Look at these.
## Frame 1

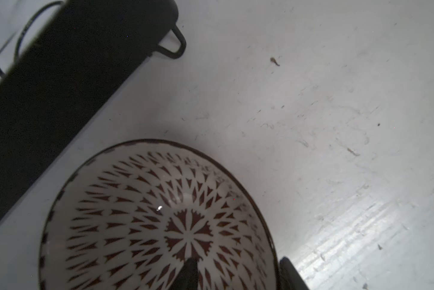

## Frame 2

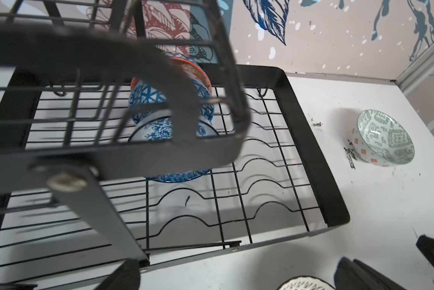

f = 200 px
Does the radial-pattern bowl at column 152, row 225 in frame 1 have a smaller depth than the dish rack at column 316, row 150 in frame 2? yep
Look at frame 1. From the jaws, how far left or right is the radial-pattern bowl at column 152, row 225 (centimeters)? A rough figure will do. left by 5 centimeters
